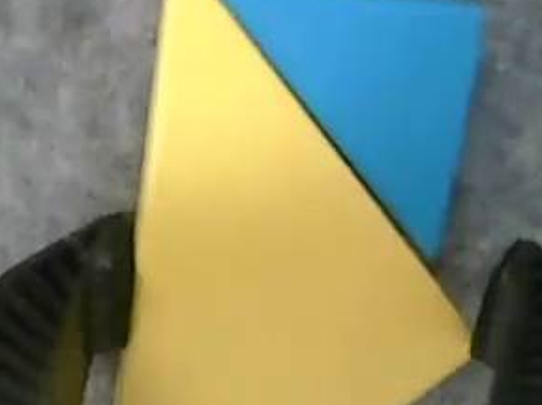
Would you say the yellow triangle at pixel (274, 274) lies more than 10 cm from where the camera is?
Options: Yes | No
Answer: Yes
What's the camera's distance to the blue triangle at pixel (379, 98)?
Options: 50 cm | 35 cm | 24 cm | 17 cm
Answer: 24 cm
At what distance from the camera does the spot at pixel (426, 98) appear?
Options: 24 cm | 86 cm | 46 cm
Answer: 24 cm
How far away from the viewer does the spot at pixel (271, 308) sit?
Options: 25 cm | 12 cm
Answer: 25 cm
